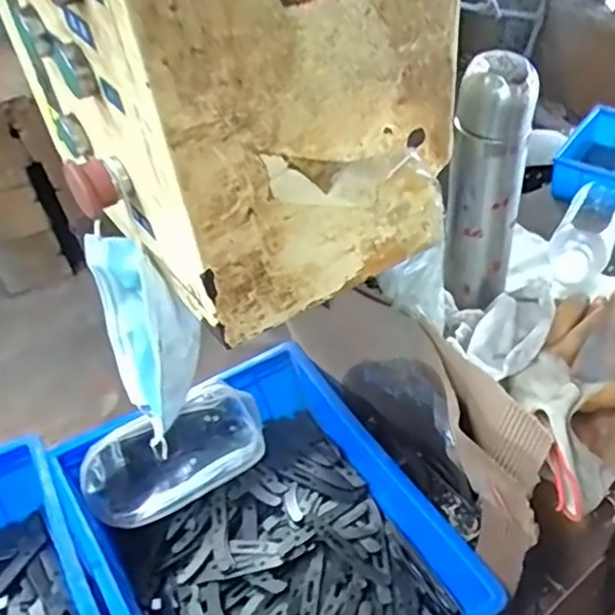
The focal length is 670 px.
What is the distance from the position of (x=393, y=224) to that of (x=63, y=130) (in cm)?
24.3

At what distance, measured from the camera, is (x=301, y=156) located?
1.371ft

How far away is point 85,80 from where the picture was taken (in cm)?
43.5

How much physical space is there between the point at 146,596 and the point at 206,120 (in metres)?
0.533

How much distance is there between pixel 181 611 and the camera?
0.700 metres

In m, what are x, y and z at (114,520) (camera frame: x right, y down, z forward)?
(-0.207, 0.238, 0.777)

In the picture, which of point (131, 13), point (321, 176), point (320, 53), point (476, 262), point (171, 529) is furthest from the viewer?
point (171, 529)

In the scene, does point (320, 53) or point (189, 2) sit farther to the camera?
point (320, 53)

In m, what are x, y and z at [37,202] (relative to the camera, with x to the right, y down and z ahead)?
(-0.713, -0.276, 2.037)

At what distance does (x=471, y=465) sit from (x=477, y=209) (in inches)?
9.08

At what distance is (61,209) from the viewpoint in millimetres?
2123

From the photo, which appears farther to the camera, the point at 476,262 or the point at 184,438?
the point at 184,438

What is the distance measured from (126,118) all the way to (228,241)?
8.4 cm

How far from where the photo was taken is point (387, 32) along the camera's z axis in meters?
0.402

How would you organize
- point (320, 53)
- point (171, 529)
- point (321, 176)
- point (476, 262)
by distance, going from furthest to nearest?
point (171, 529)
point (476, 262)
point (321, 176)
point (320, 53)

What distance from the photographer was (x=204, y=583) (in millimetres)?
715

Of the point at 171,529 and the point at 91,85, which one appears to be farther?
the point at 171,529

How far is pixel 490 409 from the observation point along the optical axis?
0.513m

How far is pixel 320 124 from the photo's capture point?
1.352 ft

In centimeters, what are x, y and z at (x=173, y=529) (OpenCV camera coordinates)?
(-14.6, 25.1, 77.7)

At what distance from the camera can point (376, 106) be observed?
16.78 inches

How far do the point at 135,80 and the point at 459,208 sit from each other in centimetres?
33.9

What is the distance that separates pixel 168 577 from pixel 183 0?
1.914 feet
